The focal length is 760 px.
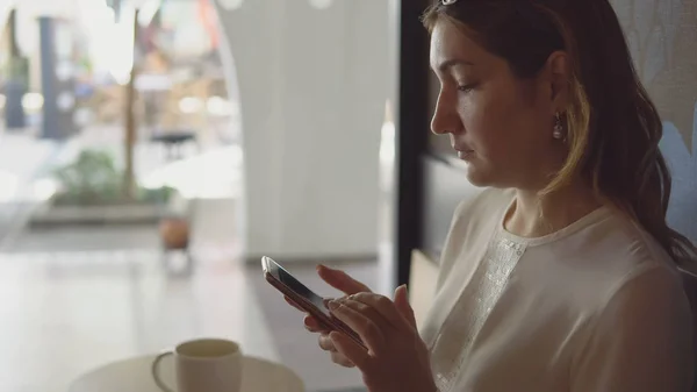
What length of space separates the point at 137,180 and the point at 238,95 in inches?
63.1

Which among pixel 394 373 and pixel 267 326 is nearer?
pixel 394 373

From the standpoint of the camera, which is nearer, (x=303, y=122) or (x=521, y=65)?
(x=521, y=65)

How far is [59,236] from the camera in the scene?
4645 millimetres

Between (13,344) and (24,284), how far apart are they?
2.56 ft

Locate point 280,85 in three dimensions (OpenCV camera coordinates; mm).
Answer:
(-349, -568, 3928)

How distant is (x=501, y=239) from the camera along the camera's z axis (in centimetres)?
103

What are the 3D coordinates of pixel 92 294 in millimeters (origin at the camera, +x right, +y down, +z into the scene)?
(-1206, 465, 3596)

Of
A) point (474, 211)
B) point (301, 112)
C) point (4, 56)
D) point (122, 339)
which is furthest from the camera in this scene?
point (4, 56)

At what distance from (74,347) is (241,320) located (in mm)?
682

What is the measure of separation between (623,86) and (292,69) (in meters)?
3.17

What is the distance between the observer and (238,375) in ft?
3.35

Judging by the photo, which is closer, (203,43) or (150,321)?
(150,321)

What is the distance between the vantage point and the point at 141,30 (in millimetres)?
4855

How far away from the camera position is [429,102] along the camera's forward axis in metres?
1.81

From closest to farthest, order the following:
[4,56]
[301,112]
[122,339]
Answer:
1. [122,339]
2. [301,112]
3. [4,56]

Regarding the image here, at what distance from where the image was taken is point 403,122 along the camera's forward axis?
187cm

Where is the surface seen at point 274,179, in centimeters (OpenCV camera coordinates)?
(-39, -9, 408)

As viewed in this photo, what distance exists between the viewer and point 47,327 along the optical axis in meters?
3.22

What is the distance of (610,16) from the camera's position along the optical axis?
86cm

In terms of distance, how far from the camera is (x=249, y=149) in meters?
4.02

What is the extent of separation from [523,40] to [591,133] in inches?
5.2

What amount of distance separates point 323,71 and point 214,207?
1.71 m
